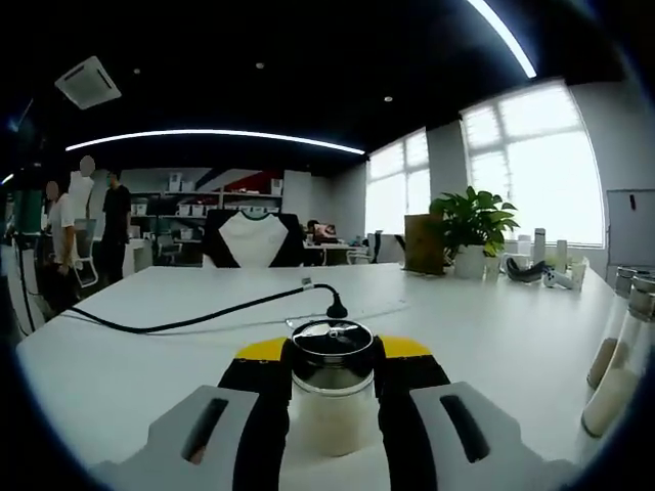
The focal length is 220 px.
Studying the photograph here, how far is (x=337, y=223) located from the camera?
5242 mm

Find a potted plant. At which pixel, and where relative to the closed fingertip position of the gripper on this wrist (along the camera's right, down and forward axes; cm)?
[474,231], offset (54.1, -9.4, 58.2)

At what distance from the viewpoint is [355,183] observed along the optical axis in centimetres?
457.9

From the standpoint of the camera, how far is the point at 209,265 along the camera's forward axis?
2.556ft

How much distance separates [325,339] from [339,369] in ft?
0.06

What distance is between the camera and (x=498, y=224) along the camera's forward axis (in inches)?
26.16

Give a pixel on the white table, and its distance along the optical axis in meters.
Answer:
(491, 327), 0.267 meters

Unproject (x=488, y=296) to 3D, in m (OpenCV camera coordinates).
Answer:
(0.405, 0.140, 0.449)

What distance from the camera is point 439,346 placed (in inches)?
9.37

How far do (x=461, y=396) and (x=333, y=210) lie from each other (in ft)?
17.73

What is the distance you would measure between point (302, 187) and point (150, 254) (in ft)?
11.96

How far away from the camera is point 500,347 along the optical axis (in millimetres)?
200

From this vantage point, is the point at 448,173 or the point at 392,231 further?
the point at 392,231

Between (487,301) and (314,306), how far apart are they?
1.337 feet

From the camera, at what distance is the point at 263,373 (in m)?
0.07

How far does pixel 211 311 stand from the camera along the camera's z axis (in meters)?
0.33

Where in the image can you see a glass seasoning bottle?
(331, 394)

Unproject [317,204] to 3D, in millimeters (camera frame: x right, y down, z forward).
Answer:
(-408, -945, 5172)

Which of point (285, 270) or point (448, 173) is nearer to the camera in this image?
point (285, 270)

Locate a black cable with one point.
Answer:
(209,316)

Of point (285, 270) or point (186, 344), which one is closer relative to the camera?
point (186, 344)
